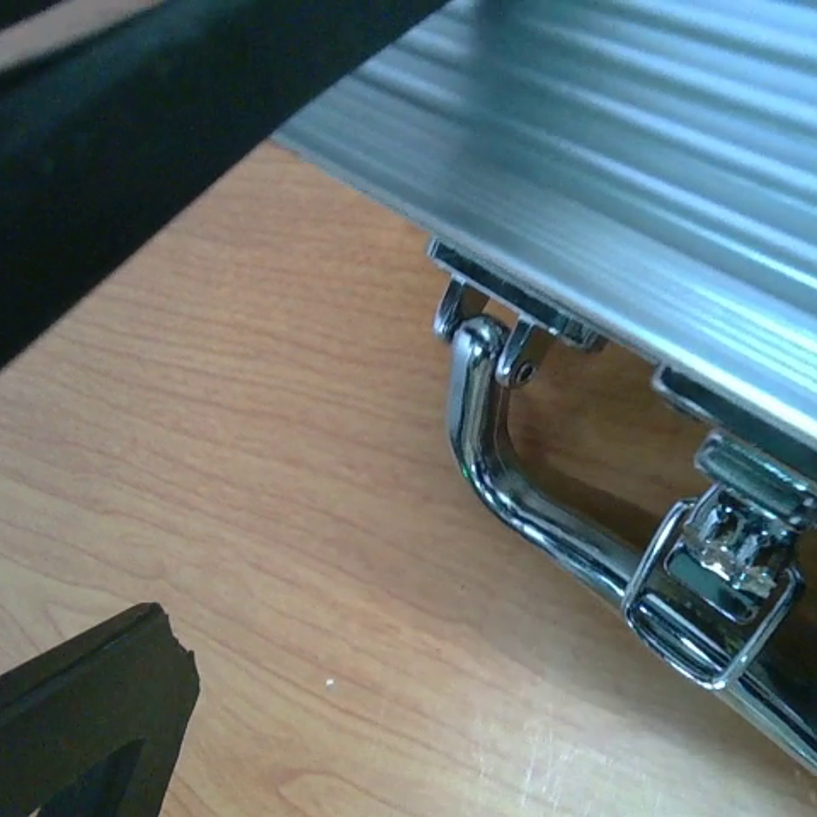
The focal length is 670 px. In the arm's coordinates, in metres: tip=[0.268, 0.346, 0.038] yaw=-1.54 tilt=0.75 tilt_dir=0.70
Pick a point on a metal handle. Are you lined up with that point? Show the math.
Metal handle: at (589, 552)
Going straight down, the gripper lands at: (584, 609)
Gap right in the picture ≈ 0.004 m
Gap up in the picture ≈ 0.011 m
Picture right, in the arm's axes = (cos(yaw), sin(yaw)) = (cos(-1.54), sin(-1.54)) = (0.031, -1.000)
Picture up, in the arm's axes = (-sin(yaw), cos(yaw)) = (1.000, 0.031)
Move = gap right * picture right + gap up * picture up = 0.004 * (0.031, -1.000) + 0.011 * (1.000, 0.031) = (0.011, -0.004) m
Goal = tip + move = (0.268, 0.346) + (0.011, -0.004) = (0.279, 0.342) m
Distance to move = sqrt(0.011^2 + (-0.004)^2) = 0.012 m
Lined up (within 0.02 m)? 0.012 < 0.02, so yes
